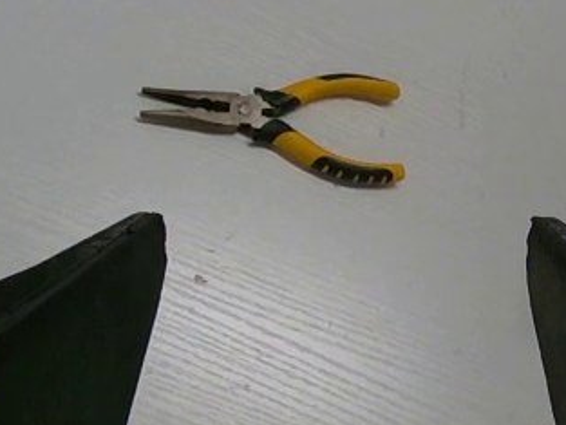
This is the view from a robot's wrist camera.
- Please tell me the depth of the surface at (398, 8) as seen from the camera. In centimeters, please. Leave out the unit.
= 50.2
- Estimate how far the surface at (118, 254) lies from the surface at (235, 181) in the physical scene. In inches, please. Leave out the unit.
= 11.6
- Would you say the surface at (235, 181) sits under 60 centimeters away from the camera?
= Yes
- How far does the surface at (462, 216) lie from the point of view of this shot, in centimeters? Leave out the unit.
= 45.5
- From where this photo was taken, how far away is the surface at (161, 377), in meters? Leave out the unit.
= 0.377
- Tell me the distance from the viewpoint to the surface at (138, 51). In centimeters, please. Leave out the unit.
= 43.6
